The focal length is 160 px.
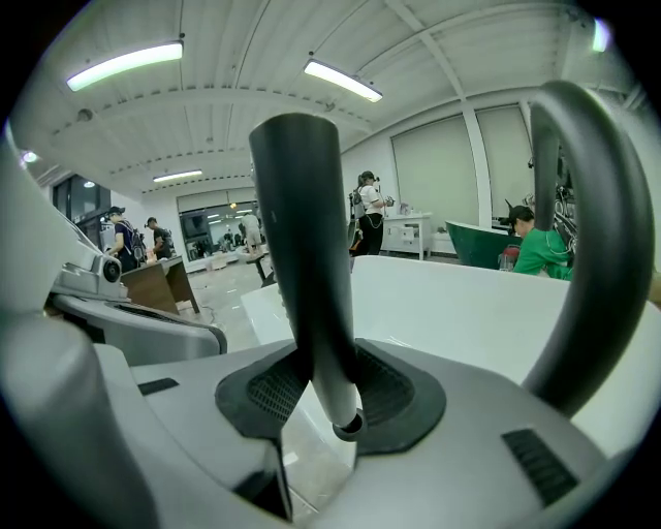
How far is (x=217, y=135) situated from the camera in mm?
2106

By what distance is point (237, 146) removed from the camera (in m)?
2.708

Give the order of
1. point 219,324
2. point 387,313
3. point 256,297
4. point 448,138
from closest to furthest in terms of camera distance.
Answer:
1. point 256,297
2. point 387,313
3. point 219,324
4. point 448,138

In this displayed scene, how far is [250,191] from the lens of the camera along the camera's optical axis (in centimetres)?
438.9

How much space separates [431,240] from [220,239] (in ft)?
18.574

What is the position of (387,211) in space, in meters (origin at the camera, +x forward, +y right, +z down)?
(3.393, 1.249, -1.191)

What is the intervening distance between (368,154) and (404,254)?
2.548m

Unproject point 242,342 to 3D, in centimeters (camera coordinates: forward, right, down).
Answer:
(109.9, -75.2, 65.6)

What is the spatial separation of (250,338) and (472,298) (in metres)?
1.506

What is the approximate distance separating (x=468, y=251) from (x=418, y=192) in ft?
5.308

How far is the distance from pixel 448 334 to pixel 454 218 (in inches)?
107.33

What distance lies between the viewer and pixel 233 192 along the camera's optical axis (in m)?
4.151

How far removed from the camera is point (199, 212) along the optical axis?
377.5 centimetres

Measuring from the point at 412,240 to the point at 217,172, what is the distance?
5.152 metres

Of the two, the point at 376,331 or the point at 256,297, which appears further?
the point at 376,331

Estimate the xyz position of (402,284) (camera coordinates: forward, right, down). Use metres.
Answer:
(0.710, 0.330, 0.104)

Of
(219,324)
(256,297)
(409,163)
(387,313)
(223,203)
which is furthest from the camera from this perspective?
(223,203)

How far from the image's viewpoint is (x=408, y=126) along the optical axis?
2.357 m

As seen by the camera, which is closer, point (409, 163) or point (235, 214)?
point (409, 163)

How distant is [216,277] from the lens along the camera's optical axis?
3.211 metres

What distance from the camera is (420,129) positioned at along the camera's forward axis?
223.3 cm

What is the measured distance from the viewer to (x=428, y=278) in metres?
0.640

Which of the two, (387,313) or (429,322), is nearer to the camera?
(429,322)
